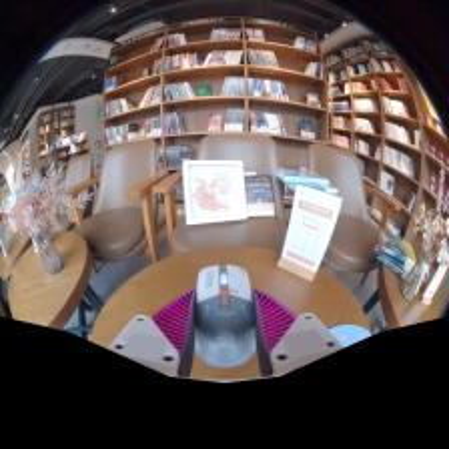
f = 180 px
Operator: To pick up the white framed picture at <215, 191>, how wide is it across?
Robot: 28.2cm
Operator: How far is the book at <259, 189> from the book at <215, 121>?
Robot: 130.9cm
